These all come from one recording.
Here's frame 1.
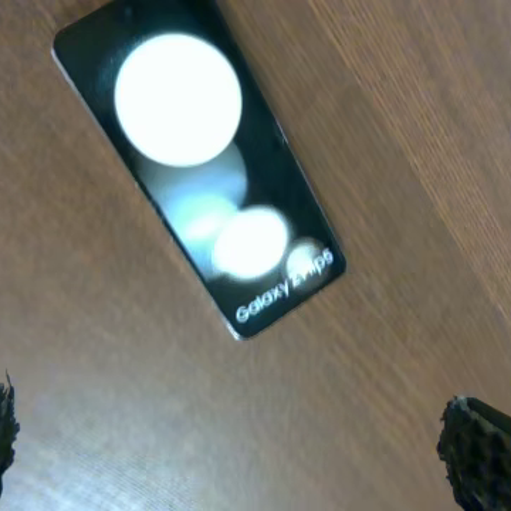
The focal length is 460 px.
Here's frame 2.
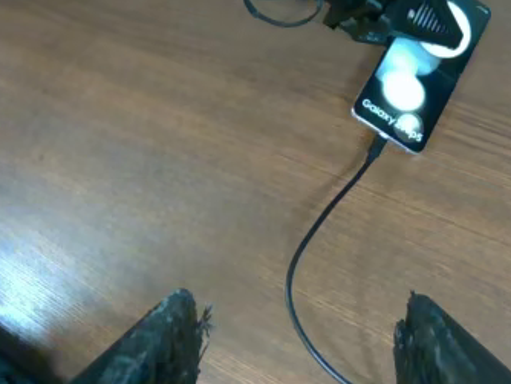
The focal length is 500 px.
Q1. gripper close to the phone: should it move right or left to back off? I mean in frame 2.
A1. left

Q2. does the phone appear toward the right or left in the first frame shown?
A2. left

